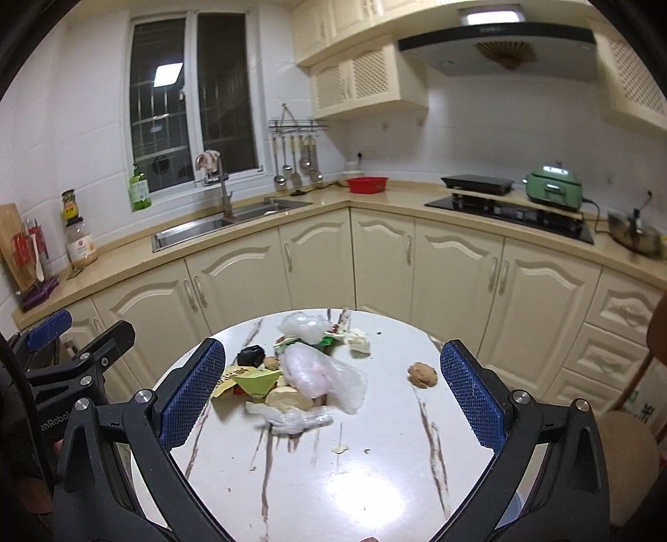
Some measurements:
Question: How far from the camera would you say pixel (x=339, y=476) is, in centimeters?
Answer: Somewhere near 23.1 centimeters.

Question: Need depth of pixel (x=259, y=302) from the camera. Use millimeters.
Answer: I'd estimate 1115 millimeters.

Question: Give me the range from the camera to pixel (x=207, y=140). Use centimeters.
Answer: Pixel (x=207, y=140) sits about 136.0 centimeters away.

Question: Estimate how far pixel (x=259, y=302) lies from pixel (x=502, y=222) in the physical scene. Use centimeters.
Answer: Looks like 105.8 centimeters.

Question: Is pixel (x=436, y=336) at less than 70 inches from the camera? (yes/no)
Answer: Yes

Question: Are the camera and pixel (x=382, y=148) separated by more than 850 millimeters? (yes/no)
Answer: Yes

